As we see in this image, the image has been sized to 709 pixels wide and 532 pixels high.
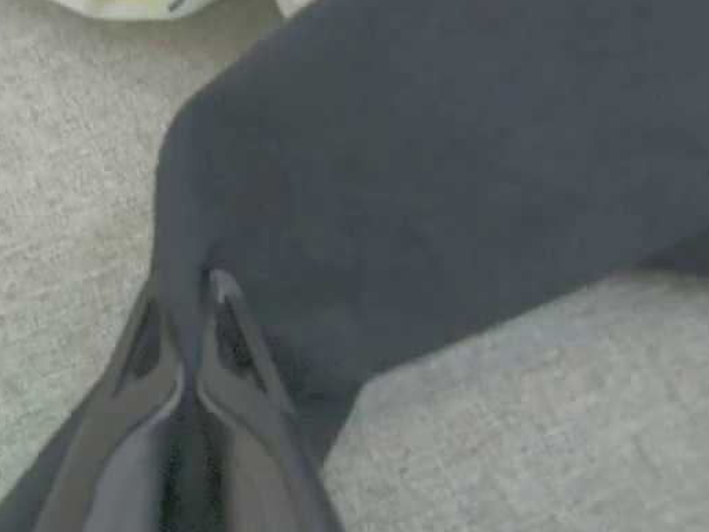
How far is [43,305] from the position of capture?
0.407 ft

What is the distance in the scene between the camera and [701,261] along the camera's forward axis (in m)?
0.14

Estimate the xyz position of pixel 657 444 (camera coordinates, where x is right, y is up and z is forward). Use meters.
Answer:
(0.050, -0.030, 0.133)

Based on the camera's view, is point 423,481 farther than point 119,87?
No

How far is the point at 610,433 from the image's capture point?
132 millimetres

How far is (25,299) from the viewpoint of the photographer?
0.12m

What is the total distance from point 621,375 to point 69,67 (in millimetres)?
129

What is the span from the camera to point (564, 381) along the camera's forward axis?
0.444 feet

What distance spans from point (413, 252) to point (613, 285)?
4.0 cm

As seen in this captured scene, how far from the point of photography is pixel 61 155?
0.448 feet

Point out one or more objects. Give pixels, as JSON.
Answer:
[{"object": "black sleeve", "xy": [525, 92]}]

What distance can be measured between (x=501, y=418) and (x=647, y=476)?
2.5 centimetres

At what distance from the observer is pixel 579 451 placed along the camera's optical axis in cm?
13.1

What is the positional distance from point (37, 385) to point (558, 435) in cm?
9.4

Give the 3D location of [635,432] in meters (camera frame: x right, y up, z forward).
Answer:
(0.047, -0.029, 0.133)

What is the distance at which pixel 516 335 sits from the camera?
13.7 cm
